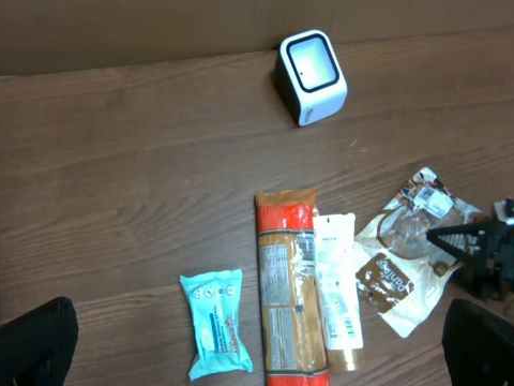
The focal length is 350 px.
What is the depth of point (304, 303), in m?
0.460
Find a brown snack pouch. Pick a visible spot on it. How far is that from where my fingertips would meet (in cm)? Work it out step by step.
Where the fingertips would meet: at (252, 317), depth ~ 9.5 cm
Brown snack pouch: at (290, 311), depth ~ 45.5 cm
Ahead = object depth - fingertip depth = 45.5 - 9.5 = 36.0 cm
Right of the fingertips ~ 4.7 cm
Down from the fingertips ~ 12.0 cm
Straight-line distance = sqrt(ahead**2 + right**2 + down**2) = sqrt(36.0**2 + 4.7**2 + 12.0**2) = 38.2 cm
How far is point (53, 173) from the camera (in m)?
0.522
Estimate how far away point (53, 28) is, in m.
0.523
